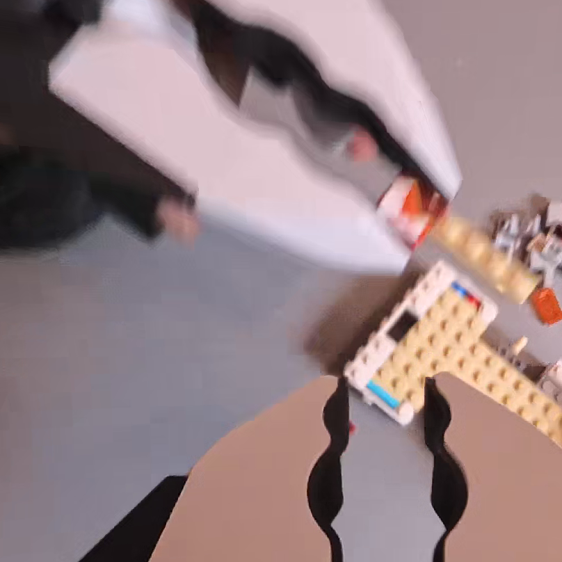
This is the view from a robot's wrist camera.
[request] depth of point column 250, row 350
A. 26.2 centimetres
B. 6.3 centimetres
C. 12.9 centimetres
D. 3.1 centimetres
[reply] A
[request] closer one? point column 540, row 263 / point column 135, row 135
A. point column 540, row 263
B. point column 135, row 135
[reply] B
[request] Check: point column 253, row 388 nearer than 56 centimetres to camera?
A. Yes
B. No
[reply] A
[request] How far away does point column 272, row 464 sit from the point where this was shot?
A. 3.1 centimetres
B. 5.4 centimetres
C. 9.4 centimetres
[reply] C
